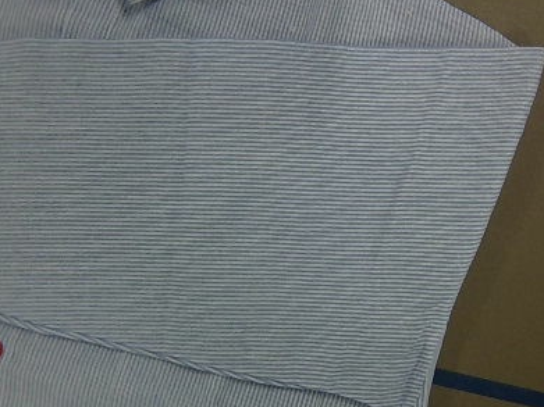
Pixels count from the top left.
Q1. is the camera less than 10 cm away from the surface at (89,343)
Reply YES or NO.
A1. NO

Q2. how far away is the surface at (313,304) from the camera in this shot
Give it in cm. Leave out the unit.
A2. 36.5

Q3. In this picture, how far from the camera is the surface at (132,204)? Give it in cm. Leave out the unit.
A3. 36.9

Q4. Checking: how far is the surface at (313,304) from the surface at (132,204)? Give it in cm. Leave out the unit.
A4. 11.7

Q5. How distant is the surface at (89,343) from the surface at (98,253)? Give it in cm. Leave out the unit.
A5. 5.1

